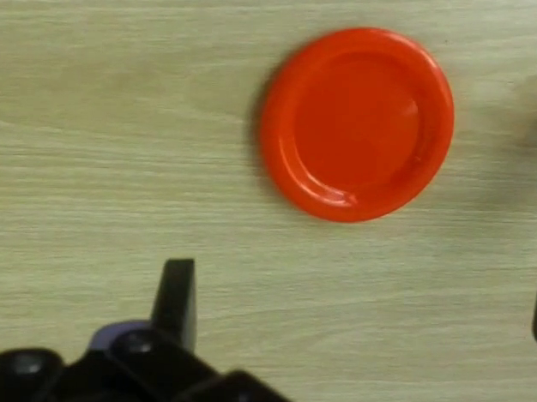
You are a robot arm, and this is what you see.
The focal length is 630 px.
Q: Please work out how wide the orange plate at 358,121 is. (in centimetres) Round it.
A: 14 centimetres
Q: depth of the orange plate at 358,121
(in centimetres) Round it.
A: 44 centimetres
